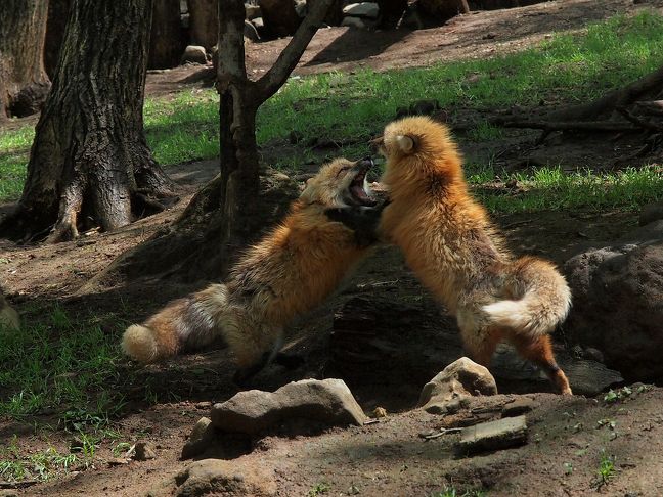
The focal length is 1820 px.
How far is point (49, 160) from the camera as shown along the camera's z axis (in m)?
22.4

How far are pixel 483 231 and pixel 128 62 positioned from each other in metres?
10.7

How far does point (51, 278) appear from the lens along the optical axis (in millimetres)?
19266

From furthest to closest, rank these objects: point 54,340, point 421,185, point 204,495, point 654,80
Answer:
point 654,80, point 54,340, point 421,185, point 204,495

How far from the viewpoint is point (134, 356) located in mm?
13375

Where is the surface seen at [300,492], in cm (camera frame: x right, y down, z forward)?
(-15, 121, 900)

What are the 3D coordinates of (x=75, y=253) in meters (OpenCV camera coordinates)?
(-2.90, 0.05, 20.52)

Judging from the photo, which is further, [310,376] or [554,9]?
[554,9]

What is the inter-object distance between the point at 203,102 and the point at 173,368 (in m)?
21.2

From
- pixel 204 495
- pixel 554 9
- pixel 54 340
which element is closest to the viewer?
pixel 204 495

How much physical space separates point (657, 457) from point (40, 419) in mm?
5979

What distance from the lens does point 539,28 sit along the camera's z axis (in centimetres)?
3609

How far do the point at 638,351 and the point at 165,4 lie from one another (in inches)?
1283

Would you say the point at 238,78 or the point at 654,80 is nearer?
the point at 238,78

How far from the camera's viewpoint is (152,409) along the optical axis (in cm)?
1316

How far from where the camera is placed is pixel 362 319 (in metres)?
13.3

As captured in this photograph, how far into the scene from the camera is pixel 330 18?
1745 inches

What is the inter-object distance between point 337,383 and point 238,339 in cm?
302

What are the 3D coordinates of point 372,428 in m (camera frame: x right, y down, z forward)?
(0.23, 1.01, 10.17)

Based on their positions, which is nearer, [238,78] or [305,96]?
[238,78]

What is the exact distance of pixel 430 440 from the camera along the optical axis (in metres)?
9.57

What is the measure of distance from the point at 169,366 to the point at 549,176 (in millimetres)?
5694

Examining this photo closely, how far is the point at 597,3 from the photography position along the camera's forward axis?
3759 cm
